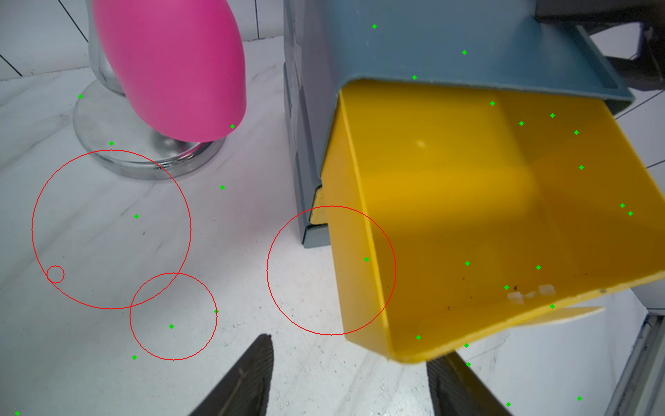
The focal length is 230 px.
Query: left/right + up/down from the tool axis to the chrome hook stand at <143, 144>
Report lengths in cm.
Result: 21.6 cm left, 3.1 cm up
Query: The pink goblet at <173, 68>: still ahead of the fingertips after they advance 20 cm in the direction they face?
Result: no
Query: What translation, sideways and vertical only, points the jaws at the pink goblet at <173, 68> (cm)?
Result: 9.5 cm left, 9.4 cm up
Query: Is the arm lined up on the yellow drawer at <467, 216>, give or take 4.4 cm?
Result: no
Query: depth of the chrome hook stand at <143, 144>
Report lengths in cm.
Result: 25.3 cm
